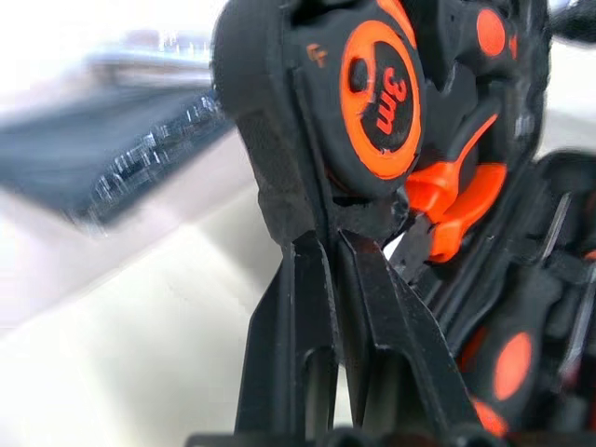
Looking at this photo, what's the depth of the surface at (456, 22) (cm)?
12.8 cm
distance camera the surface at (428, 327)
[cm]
6.3 cm
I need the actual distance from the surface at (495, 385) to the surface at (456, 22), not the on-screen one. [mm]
131 mm
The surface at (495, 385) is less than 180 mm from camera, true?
Yes
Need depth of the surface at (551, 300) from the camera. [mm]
156 mm
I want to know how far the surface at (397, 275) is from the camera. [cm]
7.3 cm
